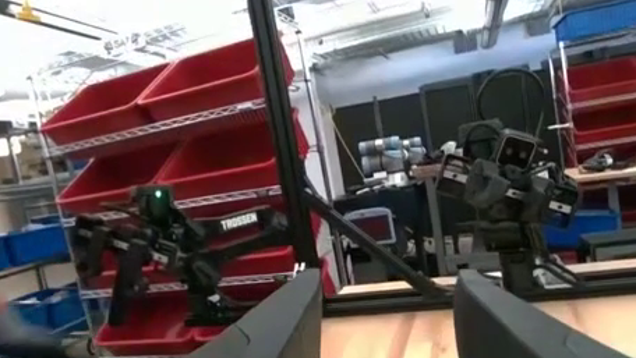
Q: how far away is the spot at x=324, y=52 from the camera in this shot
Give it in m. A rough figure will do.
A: Roughly 5.0m.
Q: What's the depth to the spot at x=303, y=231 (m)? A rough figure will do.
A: Roughly 0.8m.
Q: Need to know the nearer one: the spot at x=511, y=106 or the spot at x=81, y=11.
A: The spot at x=81, y=11.
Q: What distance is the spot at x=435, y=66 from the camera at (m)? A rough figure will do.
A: Roughly 4.8m.
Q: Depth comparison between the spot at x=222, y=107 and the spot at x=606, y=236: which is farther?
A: The spot at x=606, y=236.
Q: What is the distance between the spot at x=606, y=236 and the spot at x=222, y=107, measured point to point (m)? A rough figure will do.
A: Roughly 1.9m.
